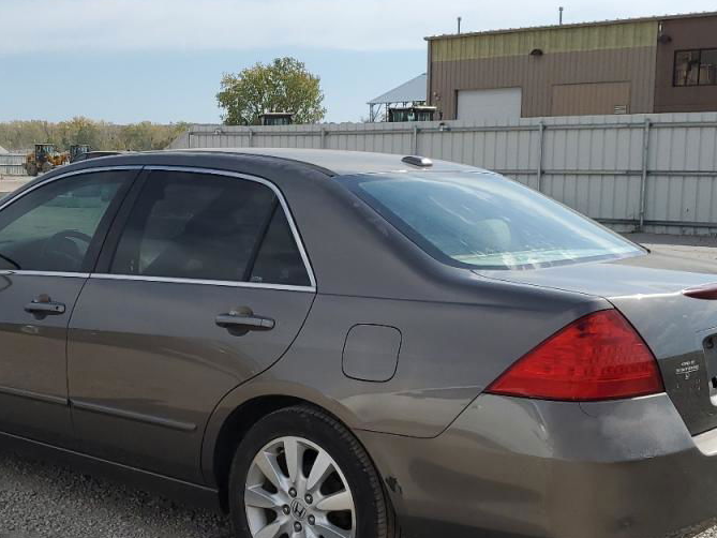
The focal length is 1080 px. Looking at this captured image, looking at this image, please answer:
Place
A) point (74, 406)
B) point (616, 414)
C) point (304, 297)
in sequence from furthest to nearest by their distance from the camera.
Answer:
point (74, 406), point (304, 297), point (616, 414)

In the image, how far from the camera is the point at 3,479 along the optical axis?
509 cm

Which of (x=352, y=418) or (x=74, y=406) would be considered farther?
(x=74, y=406)

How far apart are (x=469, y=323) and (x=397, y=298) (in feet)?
0.95

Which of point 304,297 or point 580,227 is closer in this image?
point 304,297

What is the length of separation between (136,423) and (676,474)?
6.70 ft

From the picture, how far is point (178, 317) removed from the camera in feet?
13.2

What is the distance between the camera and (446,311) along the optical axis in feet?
10.9

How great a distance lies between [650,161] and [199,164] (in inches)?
871

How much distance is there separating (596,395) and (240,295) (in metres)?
1.37

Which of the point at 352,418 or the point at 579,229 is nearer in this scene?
the point at 352,418

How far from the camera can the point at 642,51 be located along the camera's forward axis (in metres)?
40.9

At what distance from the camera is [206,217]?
4.18 m

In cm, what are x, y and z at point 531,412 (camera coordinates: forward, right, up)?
(313, 50, -42)

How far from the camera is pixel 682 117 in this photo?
24648mm

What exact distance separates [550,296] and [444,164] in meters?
1.50

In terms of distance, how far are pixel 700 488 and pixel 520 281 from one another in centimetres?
84

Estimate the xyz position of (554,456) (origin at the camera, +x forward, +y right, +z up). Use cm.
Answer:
(309, 57, -54)

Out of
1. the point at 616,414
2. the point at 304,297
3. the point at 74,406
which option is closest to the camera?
the point at 616,414

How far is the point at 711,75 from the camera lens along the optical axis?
1582 inches

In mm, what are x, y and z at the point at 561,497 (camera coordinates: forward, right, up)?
(3101, 588, -663)

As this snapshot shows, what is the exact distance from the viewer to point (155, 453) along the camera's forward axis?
13.5 feet

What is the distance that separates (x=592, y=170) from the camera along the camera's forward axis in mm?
25924
